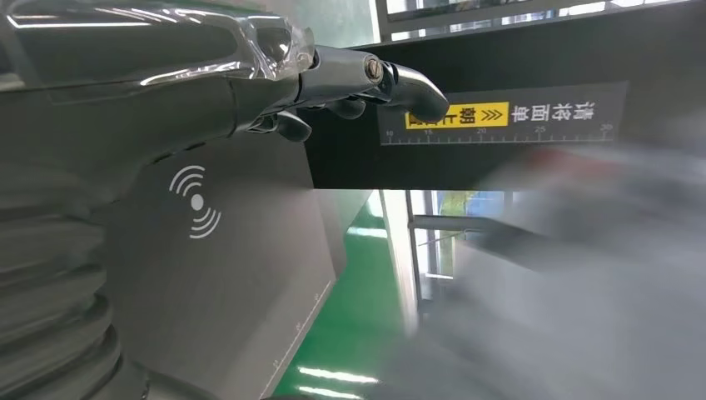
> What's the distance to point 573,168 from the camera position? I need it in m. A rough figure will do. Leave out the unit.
0.25
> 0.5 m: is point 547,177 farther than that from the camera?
nope
